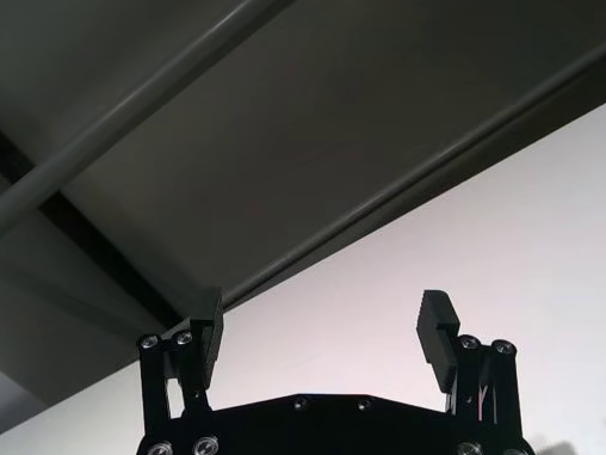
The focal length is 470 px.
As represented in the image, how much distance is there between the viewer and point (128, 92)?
2.215 feet

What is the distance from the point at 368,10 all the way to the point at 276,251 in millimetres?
503

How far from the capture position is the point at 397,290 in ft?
1.232

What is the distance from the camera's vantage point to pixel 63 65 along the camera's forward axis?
0.842 metres

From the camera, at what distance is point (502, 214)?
0.369 m

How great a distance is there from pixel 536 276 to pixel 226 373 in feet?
0.908

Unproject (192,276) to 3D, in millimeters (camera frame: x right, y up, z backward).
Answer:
(-245, -109, -1036)

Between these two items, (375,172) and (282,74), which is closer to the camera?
(282,74)

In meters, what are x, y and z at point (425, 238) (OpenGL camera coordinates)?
(0.105, -0.010, -0.408)

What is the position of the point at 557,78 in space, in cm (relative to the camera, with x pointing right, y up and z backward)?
(39.0, 22.8, -73.4)

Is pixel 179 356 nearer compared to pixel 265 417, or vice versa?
pixel 265 417

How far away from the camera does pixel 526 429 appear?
0.230 meters

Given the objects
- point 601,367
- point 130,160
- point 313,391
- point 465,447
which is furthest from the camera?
point 130,160

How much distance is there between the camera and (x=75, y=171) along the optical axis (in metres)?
0.706

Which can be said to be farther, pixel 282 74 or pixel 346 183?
pixel 346 183

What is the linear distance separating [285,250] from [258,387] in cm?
64.5

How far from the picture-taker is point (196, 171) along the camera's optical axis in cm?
93.1

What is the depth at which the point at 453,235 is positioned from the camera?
0.385 m

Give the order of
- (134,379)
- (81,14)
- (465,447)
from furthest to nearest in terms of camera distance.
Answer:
(81,14)
(134,379)
(465,447)

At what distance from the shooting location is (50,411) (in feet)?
2.018

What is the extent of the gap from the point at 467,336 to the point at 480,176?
31.2 centimetres

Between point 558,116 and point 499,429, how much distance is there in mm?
934

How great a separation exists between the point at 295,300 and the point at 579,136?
0.926 feet
